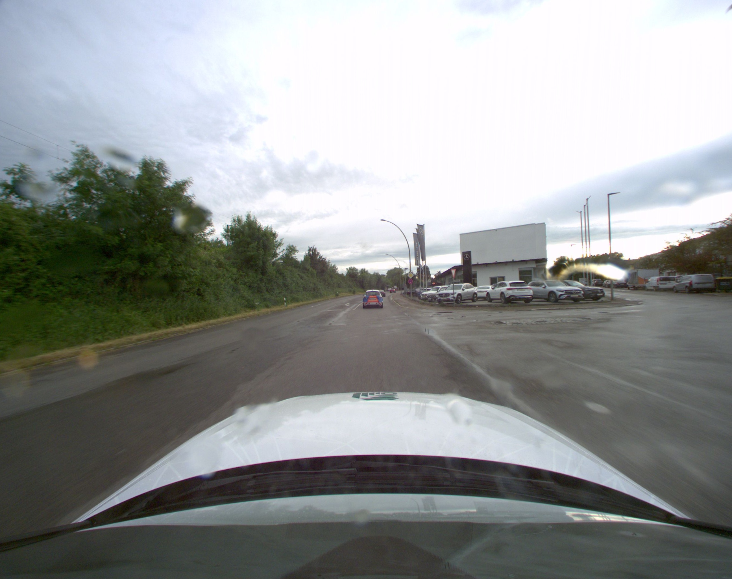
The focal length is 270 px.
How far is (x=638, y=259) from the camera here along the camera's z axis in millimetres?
44414

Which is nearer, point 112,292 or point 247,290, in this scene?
point 112,292

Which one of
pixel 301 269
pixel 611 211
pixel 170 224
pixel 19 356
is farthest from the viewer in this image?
pixel 301 269

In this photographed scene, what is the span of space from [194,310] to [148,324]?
130 inches

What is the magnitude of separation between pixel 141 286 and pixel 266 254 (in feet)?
50.8

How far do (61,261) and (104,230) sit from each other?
1964mm

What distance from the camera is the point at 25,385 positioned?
5172 mm

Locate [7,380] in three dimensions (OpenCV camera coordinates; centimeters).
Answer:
(-737, 185, 556)

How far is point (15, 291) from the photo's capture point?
9348mm

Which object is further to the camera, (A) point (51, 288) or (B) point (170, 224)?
(B) point (170, 224)

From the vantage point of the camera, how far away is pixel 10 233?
31.9 feet

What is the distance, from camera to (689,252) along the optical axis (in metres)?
32.4

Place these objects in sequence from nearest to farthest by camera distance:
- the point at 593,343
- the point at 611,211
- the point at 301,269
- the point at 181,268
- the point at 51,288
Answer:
the point at 593,343 → the point at 51,288 → the point at 181,268 → the point at 611,211 → the point at 301,269

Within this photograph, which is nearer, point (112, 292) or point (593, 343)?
point (593, 343)

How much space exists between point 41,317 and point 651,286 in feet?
181

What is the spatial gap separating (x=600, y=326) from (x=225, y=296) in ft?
73.2

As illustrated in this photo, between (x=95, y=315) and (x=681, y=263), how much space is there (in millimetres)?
53765

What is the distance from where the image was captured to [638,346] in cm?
649

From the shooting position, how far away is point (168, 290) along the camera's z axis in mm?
15905

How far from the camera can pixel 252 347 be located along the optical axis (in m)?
7.76

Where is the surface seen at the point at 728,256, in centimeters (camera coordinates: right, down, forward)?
(3056, -262, 2341)

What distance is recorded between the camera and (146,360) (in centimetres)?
672

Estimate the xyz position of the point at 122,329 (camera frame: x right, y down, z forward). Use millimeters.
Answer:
(-10465, 1736, 11553)
